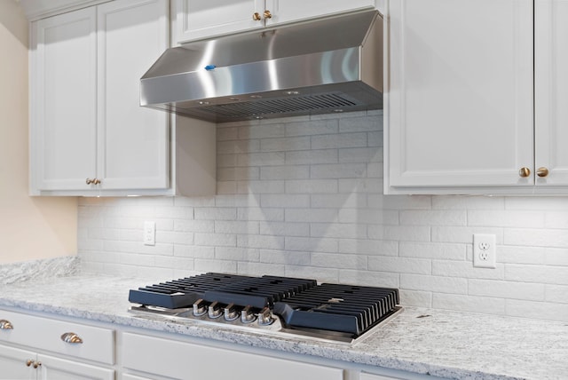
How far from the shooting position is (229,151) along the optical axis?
2.56 metres

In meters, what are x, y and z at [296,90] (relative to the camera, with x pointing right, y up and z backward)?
(0.04, 0.34, -1.80)

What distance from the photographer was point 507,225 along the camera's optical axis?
6.36ft

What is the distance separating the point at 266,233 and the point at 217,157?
0.46 meters

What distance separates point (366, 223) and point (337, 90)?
2.16 ft

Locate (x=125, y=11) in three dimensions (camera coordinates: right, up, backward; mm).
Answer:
(-728, 822, -2400)

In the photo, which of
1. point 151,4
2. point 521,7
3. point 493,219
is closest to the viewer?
point 521,7

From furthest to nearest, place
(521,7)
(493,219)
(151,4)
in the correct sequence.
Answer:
1. (151,4)
2. (493,219)
3. (521,7)

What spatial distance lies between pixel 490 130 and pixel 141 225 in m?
1.87

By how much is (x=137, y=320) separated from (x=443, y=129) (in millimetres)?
1276

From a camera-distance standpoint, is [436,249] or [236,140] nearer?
[436,249]

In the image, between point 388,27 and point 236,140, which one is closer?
point 388,27

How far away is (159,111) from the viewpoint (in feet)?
7.57

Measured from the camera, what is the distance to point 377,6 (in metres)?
1.84

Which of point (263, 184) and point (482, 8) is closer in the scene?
point (482, 8)

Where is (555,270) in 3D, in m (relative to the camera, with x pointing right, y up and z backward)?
(0.97, -0.29, -1.86)

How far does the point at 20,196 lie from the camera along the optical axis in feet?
8.90

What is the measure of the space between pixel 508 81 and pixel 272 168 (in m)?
1.14

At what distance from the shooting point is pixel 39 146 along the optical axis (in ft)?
8.82

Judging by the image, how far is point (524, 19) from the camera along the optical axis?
5.21ft

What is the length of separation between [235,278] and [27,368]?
0.96 metres

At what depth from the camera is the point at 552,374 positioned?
4.43 feet

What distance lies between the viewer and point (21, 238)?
2.73 m
